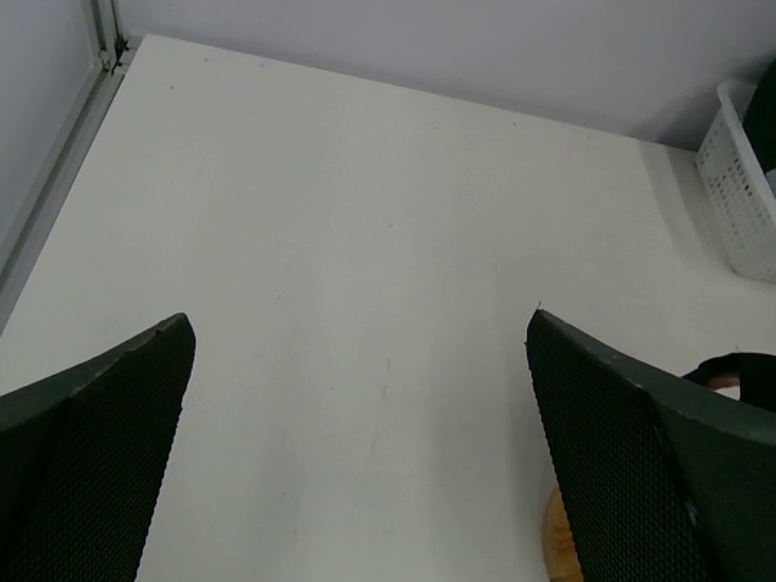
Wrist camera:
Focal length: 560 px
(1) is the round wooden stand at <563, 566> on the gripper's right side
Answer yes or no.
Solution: Yes.
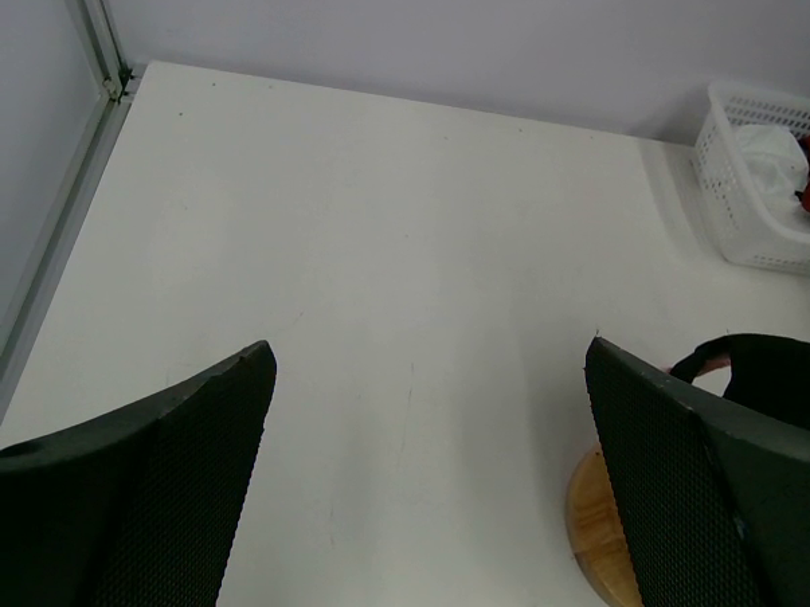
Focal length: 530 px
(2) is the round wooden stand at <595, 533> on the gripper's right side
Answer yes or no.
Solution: Yes.
